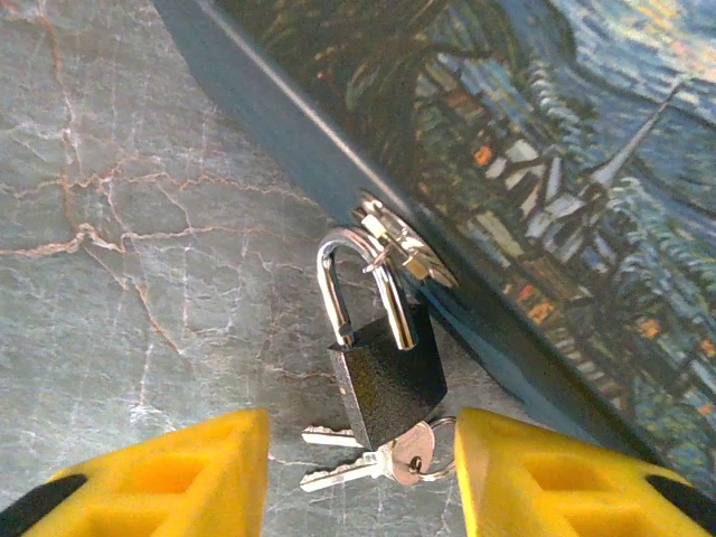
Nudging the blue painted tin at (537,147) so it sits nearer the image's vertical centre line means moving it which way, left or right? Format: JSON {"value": "left"}
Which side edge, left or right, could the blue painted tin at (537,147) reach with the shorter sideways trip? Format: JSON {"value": "right"}
